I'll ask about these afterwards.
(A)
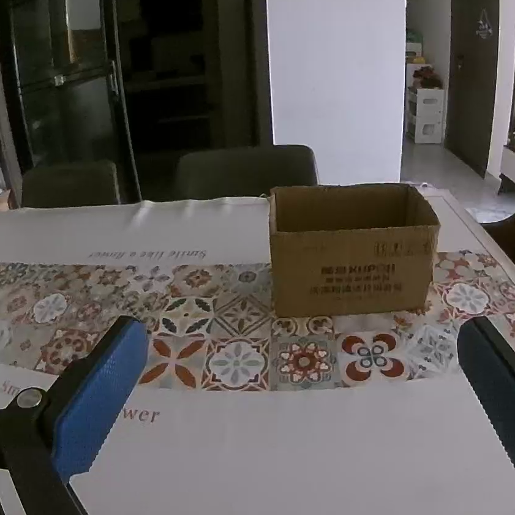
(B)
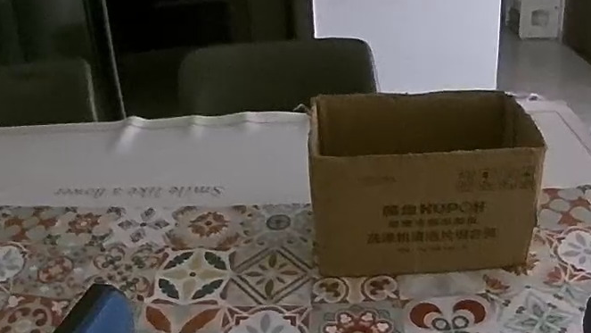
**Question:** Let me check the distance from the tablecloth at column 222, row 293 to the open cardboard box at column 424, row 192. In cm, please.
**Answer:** 24.0cm

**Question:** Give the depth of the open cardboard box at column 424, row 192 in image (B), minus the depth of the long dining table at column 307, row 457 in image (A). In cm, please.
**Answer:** 17.9cm

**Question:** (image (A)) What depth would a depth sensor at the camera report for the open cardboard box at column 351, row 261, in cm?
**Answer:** 50.0cm

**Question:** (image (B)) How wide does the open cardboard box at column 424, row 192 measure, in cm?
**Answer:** 22.9cm

